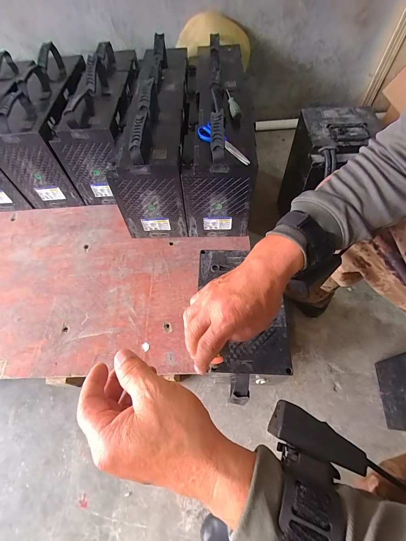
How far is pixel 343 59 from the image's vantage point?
1.037 m

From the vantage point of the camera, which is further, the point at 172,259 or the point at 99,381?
the point at 172,259

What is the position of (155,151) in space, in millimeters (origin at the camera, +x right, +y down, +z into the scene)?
(-110, -277, 606)

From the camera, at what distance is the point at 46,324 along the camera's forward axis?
2.224 ft

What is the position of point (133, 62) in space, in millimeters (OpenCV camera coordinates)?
(-221, -661, 831)

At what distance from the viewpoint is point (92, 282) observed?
735 millimetres

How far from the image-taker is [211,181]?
24.28 inches

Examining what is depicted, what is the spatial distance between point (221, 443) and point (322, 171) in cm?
65.8

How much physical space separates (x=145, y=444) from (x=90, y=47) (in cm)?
131.6

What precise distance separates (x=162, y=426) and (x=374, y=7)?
1.399 m

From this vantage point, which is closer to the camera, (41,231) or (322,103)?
(41,231)

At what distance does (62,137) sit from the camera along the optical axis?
2.220ft

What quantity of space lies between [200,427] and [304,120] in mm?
782

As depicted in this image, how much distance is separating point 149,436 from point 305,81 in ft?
4.488

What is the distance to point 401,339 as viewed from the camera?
73.0 centimetres

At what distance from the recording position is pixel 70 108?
0.634 m

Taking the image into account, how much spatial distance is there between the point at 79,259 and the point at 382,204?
75.2 centimetres

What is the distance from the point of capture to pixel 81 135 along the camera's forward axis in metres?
0.671

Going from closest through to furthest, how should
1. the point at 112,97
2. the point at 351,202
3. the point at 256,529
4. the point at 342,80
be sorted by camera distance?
the point at 256,529
the point at 351,202
the point at 112,97
the point at 342,80

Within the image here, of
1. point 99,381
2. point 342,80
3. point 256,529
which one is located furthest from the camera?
point 342,80

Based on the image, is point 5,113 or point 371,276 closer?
point 371,276

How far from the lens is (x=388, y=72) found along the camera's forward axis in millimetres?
1058

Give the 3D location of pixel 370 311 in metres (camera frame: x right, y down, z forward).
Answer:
(0.496, 0.121, 0.774)
